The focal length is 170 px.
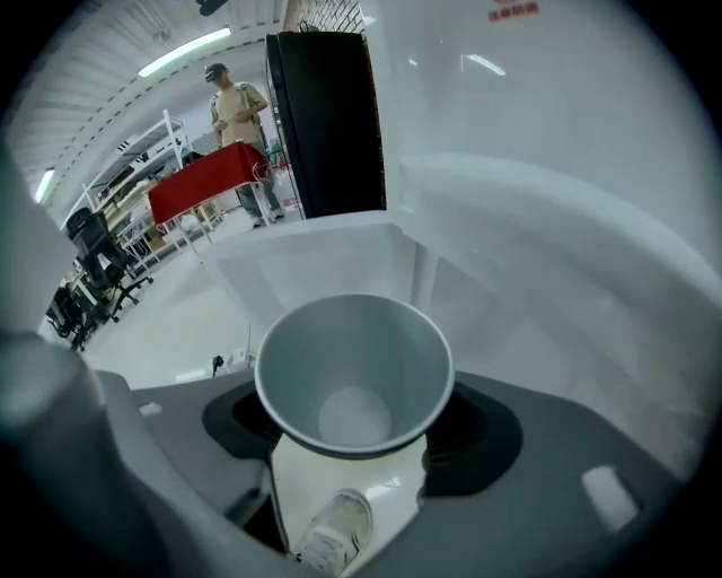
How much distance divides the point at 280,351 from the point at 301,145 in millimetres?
781

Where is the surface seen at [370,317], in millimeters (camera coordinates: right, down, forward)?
(8, 20, 101)

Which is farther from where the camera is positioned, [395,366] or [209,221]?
[209,221]

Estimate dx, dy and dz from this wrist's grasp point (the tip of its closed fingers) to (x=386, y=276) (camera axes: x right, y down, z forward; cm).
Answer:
(4.2, -6.3, 9.6)

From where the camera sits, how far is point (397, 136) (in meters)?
0.097

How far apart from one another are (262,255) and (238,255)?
3.9 cm

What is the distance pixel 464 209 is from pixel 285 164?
1465mm

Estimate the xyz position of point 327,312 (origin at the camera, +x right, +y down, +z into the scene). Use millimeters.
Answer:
(-17, 16, 98)

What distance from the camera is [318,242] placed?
178mm

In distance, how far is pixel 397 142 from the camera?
10.0 cm

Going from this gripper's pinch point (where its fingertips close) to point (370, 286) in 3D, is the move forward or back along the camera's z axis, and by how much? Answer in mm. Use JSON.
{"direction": "forward", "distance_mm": 111}

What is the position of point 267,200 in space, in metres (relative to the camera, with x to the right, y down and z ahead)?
(-0.929, -0.879, 1.562)

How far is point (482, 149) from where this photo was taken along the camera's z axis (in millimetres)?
65

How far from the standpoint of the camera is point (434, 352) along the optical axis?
0.078m

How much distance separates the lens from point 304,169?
0.617 m

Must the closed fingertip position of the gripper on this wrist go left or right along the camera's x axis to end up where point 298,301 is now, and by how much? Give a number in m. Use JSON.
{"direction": "left", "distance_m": 0.083}

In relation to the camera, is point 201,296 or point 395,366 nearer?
point 395,366

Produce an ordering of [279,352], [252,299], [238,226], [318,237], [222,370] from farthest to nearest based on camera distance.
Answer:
[238,226]
[222,370]
[252,299]
[318,237]
[279,352]

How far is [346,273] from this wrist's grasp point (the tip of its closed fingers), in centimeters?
12.0

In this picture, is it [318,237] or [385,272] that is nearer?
[318,237]

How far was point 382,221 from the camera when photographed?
0.159m

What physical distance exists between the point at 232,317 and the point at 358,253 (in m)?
0.754

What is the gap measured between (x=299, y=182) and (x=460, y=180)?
2.430ft

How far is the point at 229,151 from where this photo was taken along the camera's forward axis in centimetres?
79.5

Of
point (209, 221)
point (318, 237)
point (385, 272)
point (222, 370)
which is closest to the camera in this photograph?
point (318, 237)

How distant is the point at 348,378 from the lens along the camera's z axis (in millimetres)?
109

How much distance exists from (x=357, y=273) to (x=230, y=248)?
0.170 meters
